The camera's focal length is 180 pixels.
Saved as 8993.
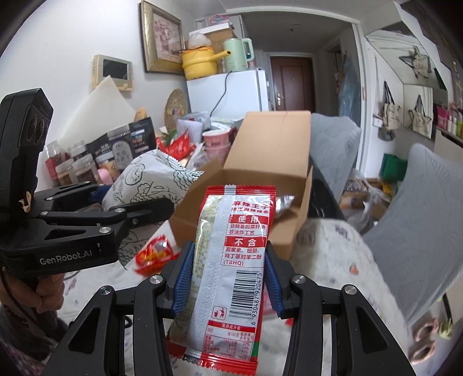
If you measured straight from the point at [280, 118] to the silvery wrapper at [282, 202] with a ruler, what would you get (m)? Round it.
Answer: 0.29
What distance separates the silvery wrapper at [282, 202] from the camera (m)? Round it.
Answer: 0.39
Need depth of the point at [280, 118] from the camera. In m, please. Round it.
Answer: 0.50
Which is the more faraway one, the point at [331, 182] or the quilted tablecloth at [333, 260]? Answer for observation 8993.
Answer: point at [331, 182]
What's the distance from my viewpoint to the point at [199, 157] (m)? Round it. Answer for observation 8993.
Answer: 0.50
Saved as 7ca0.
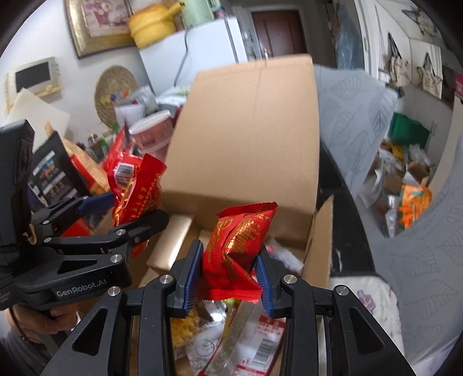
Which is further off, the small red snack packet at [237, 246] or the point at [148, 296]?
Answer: small red snack packet at [237, 246]
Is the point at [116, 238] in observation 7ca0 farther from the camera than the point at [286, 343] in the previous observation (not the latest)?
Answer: Nope
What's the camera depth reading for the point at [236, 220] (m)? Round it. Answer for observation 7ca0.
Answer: 0.11
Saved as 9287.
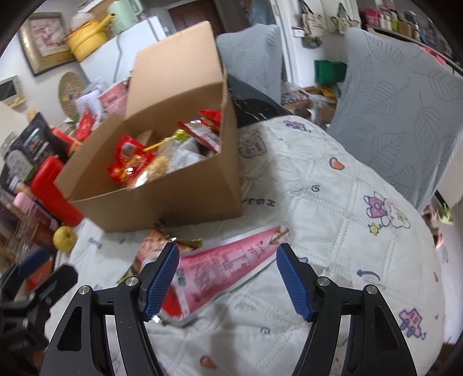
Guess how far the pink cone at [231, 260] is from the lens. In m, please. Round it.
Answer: 0.15
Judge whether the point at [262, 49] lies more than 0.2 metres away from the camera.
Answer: Yep
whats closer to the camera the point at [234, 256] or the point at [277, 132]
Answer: point at [234, 256]
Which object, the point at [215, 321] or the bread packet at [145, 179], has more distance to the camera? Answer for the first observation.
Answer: bread packet at [145, 179]
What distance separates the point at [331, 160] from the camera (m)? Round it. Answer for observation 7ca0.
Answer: 0.36
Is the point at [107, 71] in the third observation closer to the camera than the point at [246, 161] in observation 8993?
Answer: Nope
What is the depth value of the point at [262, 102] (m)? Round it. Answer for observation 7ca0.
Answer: 0.22
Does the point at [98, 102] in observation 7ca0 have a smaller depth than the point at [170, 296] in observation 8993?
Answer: Nope
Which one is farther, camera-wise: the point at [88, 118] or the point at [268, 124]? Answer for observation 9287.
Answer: point at [88, 118]
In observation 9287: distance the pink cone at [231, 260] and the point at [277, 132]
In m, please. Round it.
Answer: 0.21
